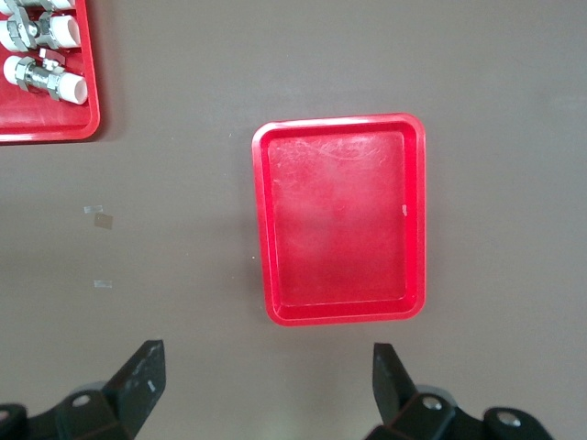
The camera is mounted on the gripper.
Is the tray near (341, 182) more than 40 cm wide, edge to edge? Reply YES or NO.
NO
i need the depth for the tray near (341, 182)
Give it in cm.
57.7 cm
